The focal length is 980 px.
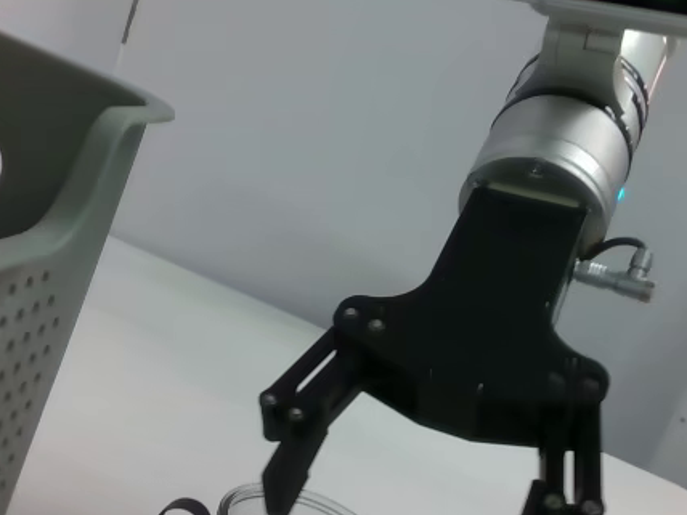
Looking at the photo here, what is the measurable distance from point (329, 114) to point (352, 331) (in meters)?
0.518

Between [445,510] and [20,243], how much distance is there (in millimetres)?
386

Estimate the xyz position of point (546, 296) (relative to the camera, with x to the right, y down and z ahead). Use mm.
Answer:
(70, 13, 339)

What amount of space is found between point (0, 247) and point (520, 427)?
0.174m

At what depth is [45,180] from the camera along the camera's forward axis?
1.184ft

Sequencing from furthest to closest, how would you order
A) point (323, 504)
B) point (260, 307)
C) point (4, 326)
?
point (260, 307), point (323, 504), point (4, 326)

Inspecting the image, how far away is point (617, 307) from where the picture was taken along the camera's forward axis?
33.17 inches

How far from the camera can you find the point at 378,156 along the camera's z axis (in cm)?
83.4

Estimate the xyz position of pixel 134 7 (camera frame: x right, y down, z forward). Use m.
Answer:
(-0.178, -0.213, 0.831)

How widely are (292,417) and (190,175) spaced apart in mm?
553

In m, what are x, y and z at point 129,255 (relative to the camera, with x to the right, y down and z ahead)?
(-0.184, -0.001, 0.834)

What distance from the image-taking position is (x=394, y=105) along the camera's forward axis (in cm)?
82.5

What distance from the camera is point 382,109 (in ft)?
2.713

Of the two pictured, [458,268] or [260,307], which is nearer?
[458,268]

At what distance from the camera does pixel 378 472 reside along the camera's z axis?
23.40 inches

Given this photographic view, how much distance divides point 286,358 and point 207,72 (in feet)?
0.882

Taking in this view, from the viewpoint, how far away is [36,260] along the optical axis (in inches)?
10.12

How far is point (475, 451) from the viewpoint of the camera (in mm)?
690

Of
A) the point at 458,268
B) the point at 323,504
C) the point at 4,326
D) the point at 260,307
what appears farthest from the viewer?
the point at 260,307

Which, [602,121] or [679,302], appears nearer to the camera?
[602,121]

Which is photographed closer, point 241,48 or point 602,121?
point 602,121

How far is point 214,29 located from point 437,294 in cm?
54.8

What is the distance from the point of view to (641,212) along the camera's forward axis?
0.828 m
